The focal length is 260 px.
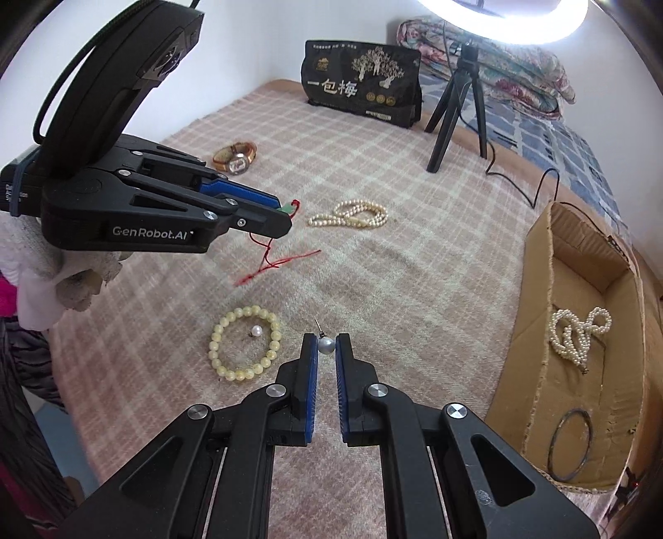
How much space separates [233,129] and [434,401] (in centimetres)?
49.7

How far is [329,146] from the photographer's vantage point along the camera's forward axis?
33.4cm

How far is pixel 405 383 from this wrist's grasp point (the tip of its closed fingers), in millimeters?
78

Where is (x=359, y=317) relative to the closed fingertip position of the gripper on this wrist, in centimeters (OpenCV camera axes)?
(2.5, -0.4, 6.6)

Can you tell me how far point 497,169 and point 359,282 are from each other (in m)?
0.316

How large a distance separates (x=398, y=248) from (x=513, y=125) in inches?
27.76

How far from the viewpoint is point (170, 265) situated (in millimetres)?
232

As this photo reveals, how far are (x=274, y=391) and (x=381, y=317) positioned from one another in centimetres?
13.3

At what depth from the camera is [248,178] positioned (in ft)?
0.990

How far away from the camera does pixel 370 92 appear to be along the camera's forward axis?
359mm

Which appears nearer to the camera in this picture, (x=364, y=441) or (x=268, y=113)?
(x=364, y=441)

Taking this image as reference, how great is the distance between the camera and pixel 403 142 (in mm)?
346

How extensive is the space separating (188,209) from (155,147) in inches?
3.60

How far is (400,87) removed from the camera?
0.326 meters

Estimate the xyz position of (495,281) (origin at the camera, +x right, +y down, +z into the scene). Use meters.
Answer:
(0.163, 0.006, 0.206)

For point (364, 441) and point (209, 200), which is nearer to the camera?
point (364, 441)

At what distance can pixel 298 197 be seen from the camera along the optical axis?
27.6 centimetres

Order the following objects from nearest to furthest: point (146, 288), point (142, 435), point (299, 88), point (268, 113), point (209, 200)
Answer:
1. point (209, 200)
2. point (142, 435)
3. point (146, 288)
4. point (268, 113)
5. point (299, 88)

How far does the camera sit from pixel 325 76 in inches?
14.93

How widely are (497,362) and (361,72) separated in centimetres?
47.0

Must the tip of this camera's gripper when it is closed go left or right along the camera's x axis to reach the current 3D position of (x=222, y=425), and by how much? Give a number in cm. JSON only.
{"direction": "left", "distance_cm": 3.2}

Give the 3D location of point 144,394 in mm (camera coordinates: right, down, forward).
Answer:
(-157, 103, 161)

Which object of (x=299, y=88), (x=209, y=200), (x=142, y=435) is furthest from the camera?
(x=299, y=88)

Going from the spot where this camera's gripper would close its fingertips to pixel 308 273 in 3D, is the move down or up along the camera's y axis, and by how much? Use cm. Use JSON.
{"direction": "up", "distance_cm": 3.8}

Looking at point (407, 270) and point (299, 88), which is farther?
point (299, 88)

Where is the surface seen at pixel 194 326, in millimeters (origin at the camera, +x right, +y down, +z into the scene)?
(-113, 44, 195)

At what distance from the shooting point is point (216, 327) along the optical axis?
0.190 m
